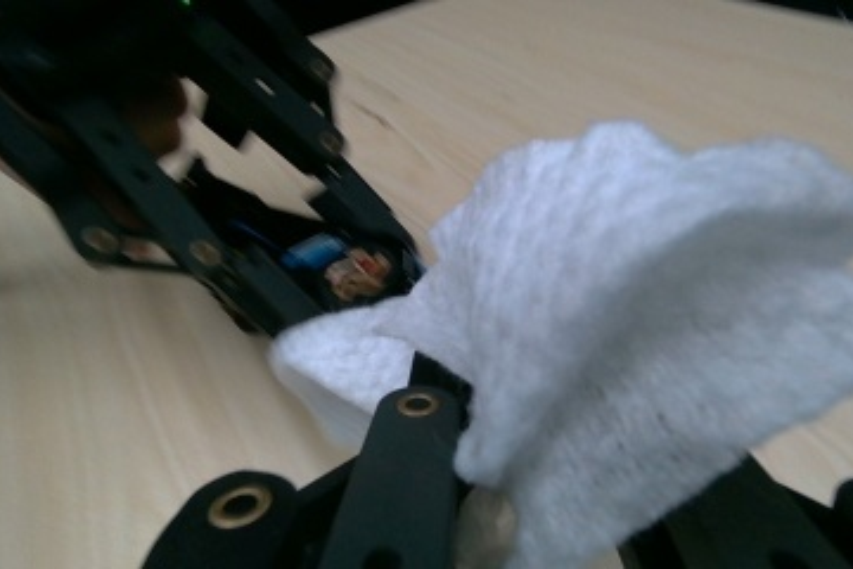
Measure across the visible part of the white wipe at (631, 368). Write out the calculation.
True span ~ 5.0 cm
Opposite edges: (541, 144), (684, 498)
Apparent span = sqrt((684 - 541)**2 + (498 - 144)**2) = 382 px
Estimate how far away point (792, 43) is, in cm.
40.1
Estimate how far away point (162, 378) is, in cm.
21.5
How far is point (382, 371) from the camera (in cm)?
10.3
